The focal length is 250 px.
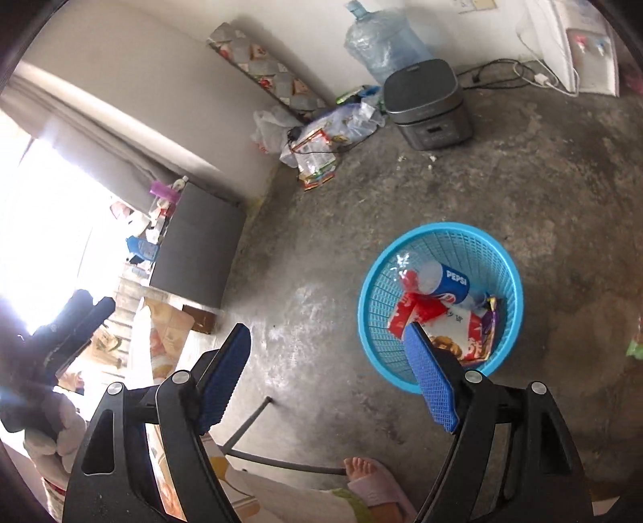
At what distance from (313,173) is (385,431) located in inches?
37.84

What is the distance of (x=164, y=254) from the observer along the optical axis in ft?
3.202

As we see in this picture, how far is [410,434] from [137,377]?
1.901ft

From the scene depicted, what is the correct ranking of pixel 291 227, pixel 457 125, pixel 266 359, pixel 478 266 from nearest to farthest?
1. pixel 478 266
2. pixel 457 125
3. pixel 266 359
4. pixel 291 227

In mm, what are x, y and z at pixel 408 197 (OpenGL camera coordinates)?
(232, 194, -675)

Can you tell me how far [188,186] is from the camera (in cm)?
107.0

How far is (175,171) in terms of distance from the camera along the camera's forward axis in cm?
116.8

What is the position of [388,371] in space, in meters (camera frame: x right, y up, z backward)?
(0.086, -0.157, -0.329)

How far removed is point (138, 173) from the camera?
3.490 ft

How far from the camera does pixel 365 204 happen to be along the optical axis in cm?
77.7

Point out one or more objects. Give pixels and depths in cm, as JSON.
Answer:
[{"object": "basket", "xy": [498, 257], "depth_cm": 28.6}]

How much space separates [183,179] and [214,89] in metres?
0.520

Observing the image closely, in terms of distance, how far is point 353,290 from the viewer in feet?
2.267

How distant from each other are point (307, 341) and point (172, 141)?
3.513 feet

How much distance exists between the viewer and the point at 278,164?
1.302 m

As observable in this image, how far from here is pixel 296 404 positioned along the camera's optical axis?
67.3 centimetres

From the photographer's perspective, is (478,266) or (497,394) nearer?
(497,394)

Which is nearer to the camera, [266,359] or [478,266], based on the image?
[478,266]
